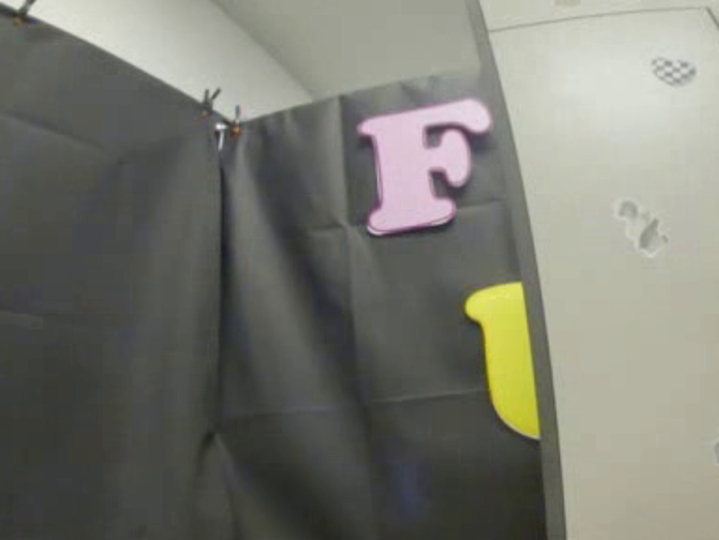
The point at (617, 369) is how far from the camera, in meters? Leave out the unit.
0.46
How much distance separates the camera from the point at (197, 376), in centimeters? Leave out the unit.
109
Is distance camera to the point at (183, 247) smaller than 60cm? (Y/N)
N.
